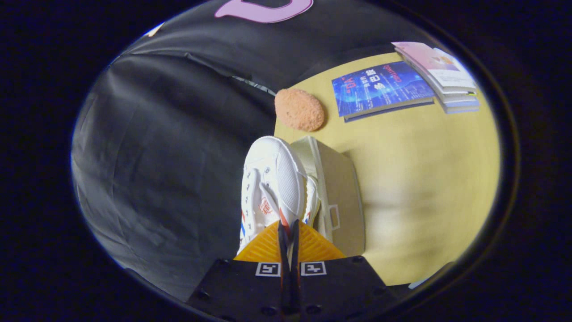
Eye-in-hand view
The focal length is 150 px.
Query: Range to pixel (367,207), in cm?
Result: 28.8 centimeters
Query: Range to pixel (280,132), in cm?
Result: 57.1 centimeters
Query: Range to pixel (292,124), in cm?
Result: 41.4 centimeters
Query: Range to pixel (376,89), in cm?
Result: 27.5 centimeters
